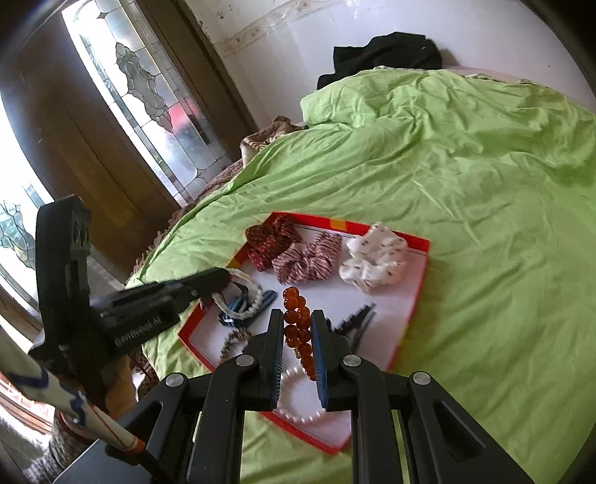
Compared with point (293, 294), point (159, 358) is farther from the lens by 18.2 cm.
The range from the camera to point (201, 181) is 101.8 cm.
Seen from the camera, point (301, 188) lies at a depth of 46.7 cm.
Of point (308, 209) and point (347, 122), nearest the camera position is point (308, 209).
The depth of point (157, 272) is 47.2 cm.
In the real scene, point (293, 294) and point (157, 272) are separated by 46.9 cm, point to point.
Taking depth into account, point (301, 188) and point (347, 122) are 26.8 cm apart.
